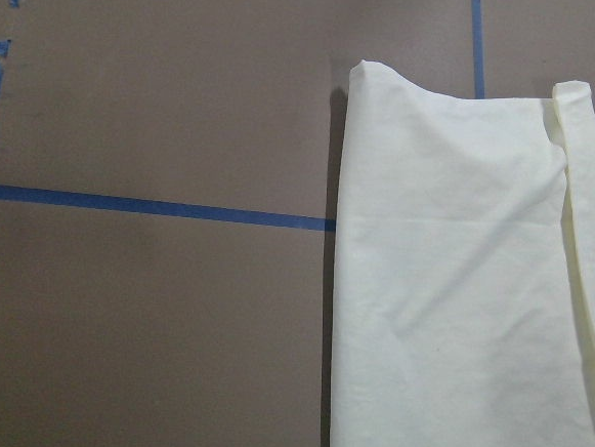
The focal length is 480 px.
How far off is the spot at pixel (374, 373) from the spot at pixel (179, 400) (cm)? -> It's about 14.2cm.
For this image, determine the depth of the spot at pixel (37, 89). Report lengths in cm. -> 35.1cm.
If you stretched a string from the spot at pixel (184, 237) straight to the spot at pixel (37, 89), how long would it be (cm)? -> Approximately 15.3cm.
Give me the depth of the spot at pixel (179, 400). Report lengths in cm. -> About 33.0cm from the camera.
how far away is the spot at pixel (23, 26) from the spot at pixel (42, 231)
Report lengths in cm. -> Roughly 15.9cm.
